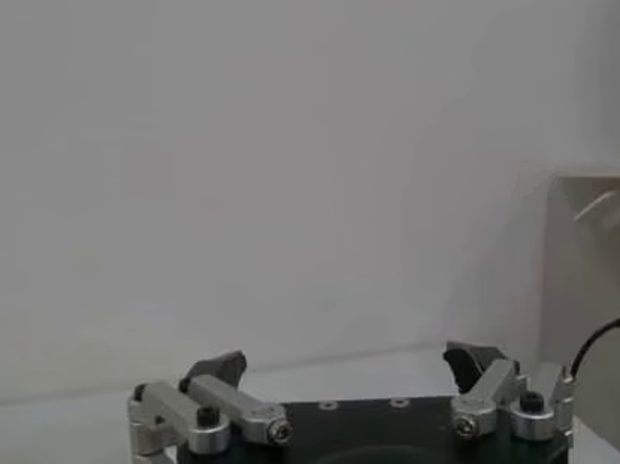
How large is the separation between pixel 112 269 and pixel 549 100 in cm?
57.7

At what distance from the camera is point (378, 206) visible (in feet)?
2.004

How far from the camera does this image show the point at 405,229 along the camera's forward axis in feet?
2.025

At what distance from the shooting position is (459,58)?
0.595m

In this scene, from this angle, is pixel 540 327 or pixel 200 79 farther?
pixel 540 327

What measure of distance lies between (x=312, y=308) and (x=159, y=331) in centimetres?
19.3

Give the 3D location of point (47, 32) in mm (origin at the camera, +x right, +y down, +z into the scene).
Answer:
(-293, -223, 557)

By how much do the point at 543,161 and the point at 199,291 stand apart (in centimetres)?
46.3

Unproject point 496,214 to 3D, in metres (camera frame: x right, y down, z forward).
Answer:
(0.240, -0.023, 0.626)

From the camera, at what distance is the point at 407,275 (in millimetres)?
626

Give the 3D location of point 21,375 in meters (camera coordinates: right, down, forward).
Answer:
(-0.353, 0.176, 0.603)

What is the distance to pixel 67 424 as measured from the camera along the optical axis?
0.528 m

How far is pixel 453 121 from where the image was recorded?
604 mm

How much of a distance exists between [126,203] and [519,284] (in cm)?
50.7

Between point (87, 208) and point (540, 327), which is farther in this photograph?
point (540, 327)

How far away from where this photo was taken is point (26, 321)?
23.44 inches

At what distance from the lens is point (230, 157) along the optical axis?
0.588 meters

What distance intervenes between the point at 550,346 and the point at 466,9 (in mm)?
448

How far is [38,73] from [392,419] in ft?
1.894

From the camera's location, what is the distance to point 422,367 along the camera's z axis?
577 millimetres
